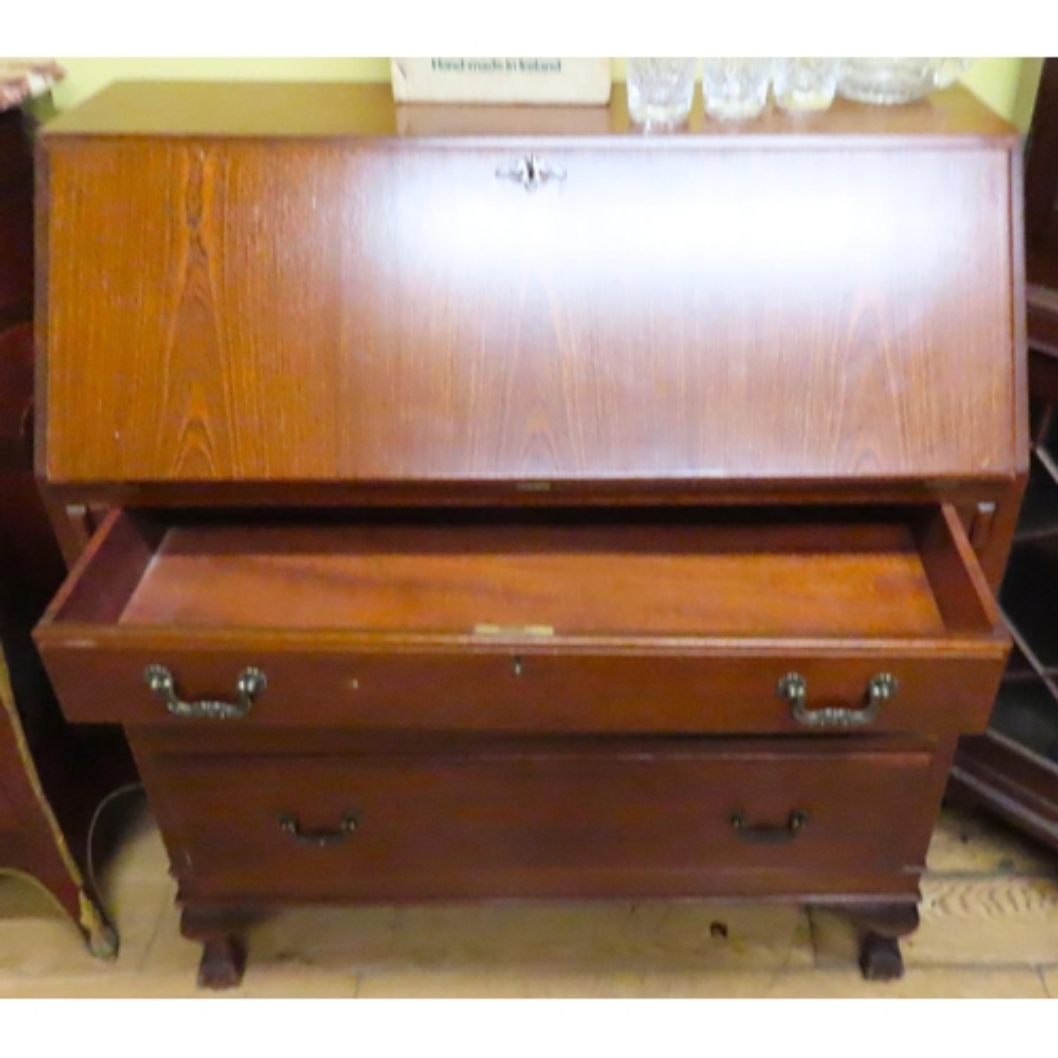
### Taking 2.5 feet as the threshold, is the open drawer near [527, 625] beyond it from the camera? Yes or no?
Yes.

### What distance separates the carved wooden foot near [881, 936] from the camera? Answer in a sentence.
The carved wooden foot near [881, 936] sits 5.6 feet from the camera.

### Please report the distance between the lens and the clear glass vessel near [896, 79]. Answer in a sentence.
The clear glass vessel near [896, 79] sits 5.0 feet from the camera.

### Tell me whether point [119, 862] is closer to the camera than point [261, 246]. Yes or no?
No.

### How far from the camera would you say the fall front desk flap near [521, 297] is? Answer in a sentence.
The camera sees the fall front desk flap near [521, 297] at a depth of 4.8 feet.

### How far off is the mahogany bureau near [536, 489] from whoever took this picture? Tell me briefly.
The depth of the mahogany bureau near [536, 489] is 4.8 feet.

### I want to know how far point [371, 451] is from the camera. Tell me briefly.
Looking through the camera, point [371, 451] is about 4.8 feet away.

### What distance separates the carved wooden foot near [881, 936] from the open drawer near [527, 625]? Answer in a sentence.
The segment joining the carved wooden foot near [881, 936] and the open drawer near [527, 625] has a length of 1.9 feet.

